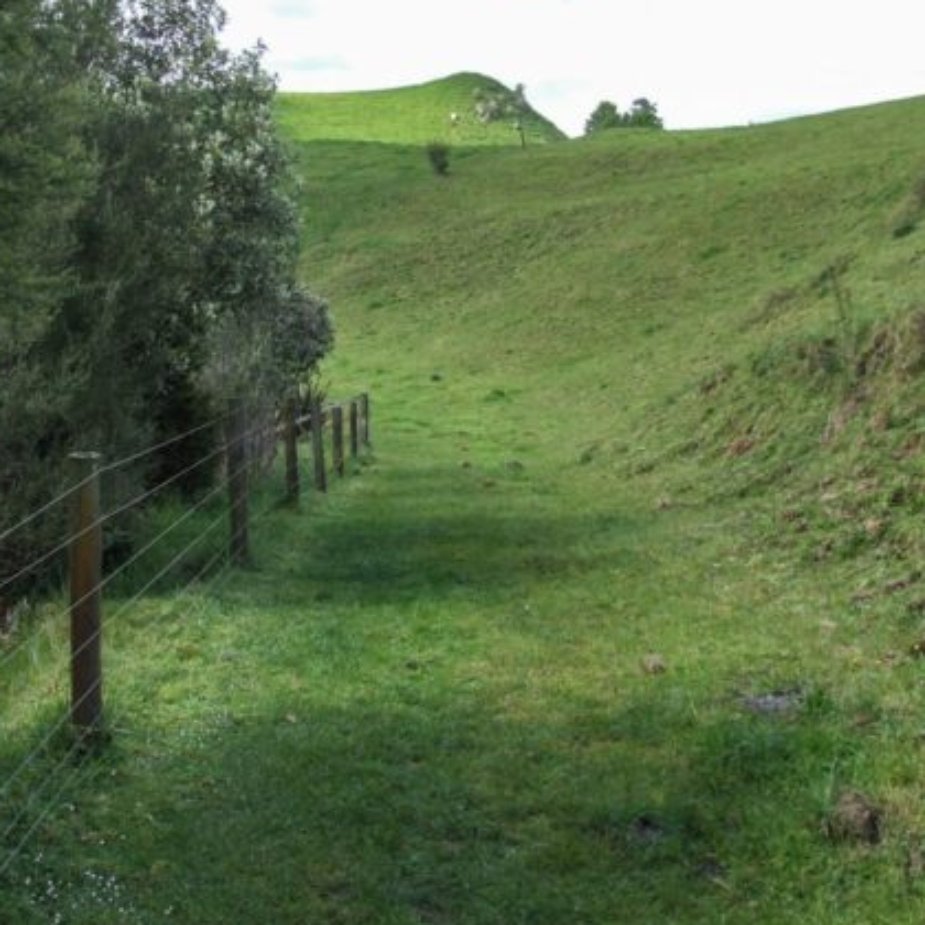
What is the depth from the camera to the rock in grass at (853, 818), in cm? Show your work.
Edge pixels: (824, 822), (884, 822)
Actual size across the view ≈ 30.7 cm
Size in the image = 884 - 824 = 60 px
Focal length ≈ 1130 px
Distance from the camera = focal length · actual size / size in the image = 1130 · 30.7 / 60 = 578.2 cm
